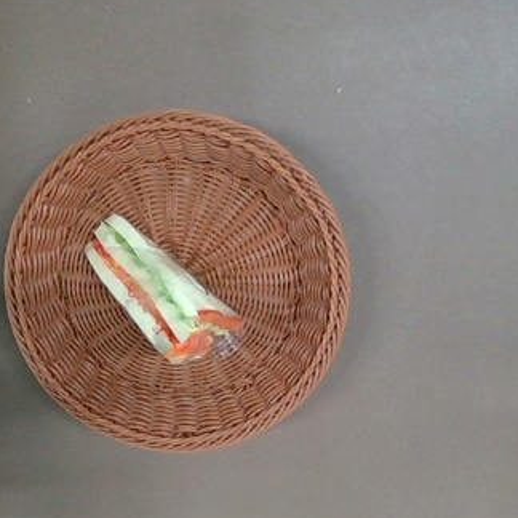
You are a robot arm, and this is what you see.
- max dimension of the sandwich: 6.2 inches
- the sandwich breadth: 2.2 inches
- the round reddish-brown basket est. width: 11.5 inches
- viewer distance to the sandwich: 18.9 inches
